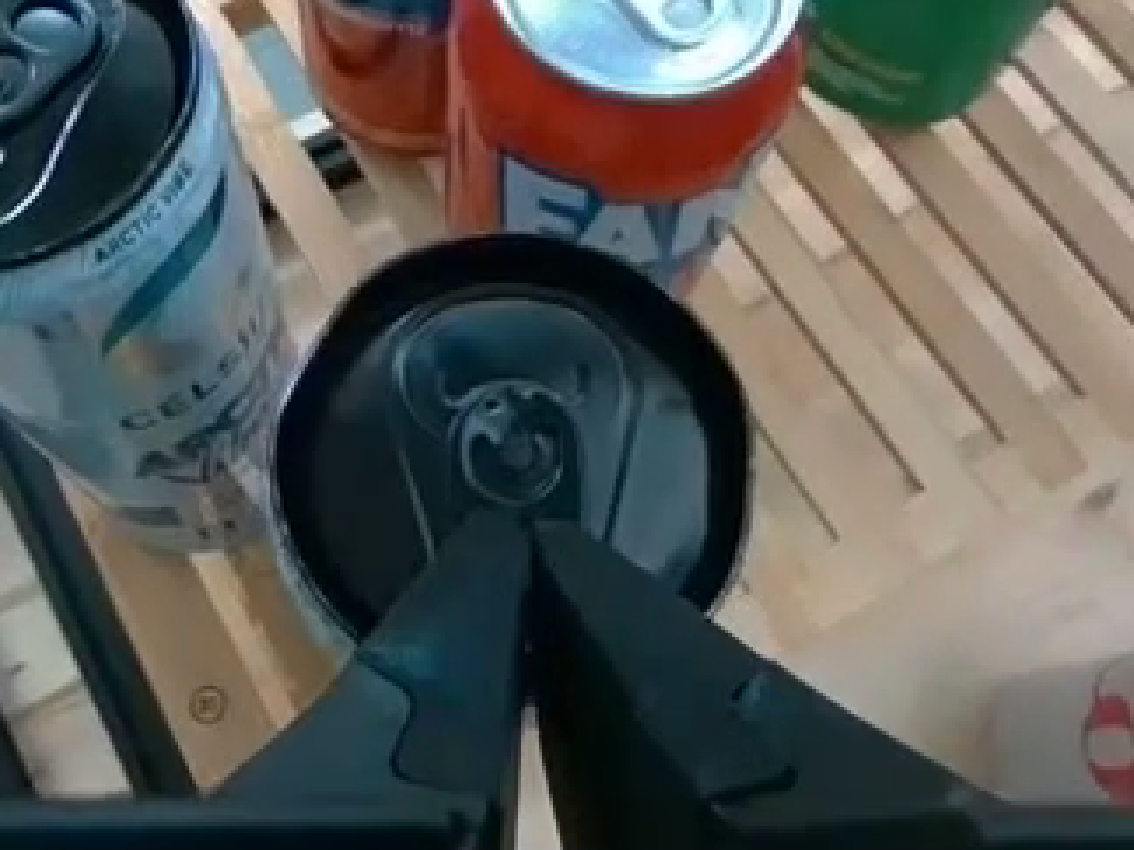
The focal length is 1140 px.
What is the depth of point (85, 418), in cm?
17.8
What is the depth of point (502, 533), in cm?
10.1
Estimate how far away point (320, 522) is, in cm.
12.4
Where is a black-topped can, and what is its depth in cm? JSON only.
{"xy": [509, 386], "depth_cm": 12.8}
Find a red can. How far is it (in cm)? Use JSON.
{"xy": [628, 47], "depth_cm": 18.7}
